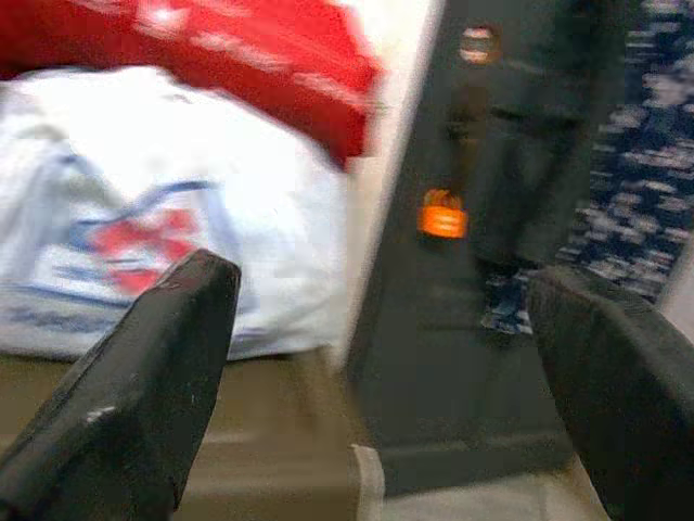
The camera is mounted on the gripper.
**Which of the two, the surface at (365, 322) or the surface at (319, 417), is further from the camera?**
surface at (365, 322)

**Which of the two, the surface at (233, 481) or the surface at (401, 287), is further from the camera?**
surface at (401, 287)

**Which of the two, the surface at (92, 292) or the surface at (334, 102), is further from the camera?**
surface at (334, 102)

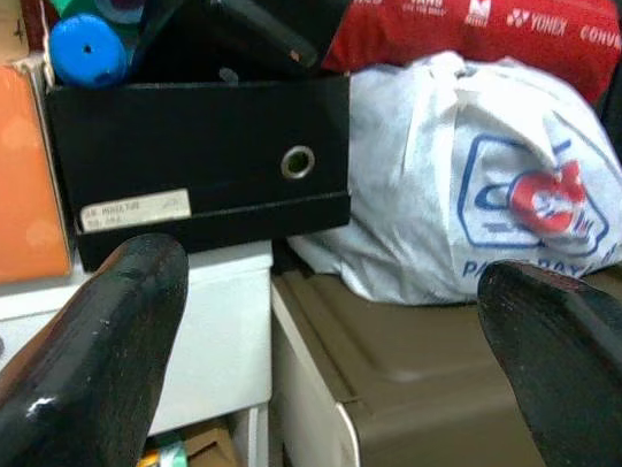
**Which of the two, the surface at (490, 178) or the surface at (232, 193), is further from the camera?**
surface at (490, 178)

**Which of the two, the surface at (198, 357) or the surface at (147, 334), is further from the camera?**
surface at (198, 357)

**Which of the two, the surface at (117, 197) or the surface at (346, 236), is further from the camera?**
surface at (346, 236)

